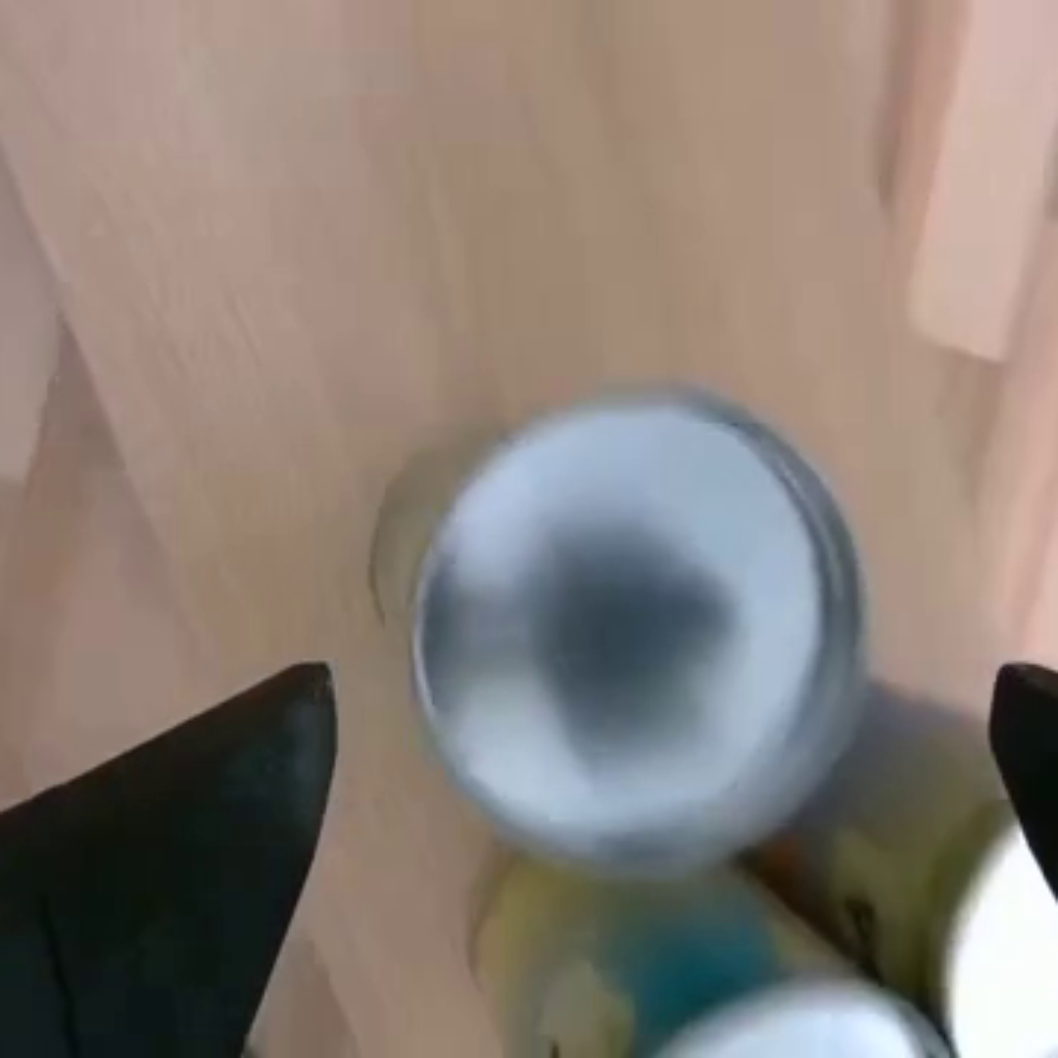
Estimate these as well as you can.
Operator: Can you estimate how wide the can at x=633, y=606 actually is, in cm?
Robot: approximately 6.5 cm
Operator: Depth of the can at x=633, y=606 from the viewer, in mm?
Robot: approximately 128 mm
